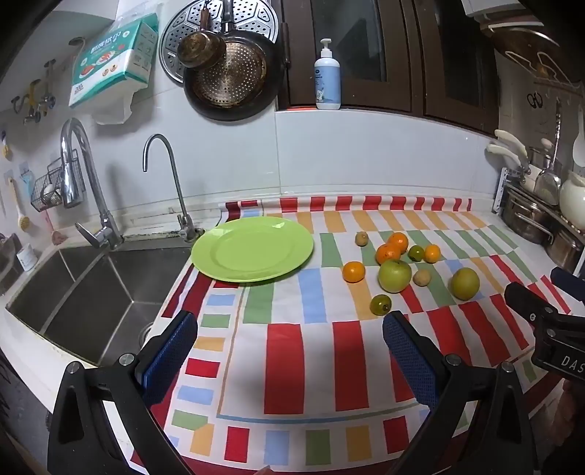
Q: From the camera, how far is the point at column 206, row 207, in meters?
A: It's about 0.550 m away.
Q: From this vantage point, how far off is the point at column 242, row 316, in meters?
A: About 0.281 m from the camera.
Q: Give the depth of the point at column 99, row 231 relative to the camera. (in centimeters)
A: 44.4 cm, roughly.
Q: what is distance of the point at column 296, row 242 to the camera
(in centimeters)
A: Roughly 40.7 cm from the viewpoint.
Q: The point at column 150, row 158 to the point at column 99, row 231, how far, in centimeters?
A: Roughly 24.4 cm.
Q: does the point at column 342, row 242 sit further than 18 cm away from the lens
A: Yes.
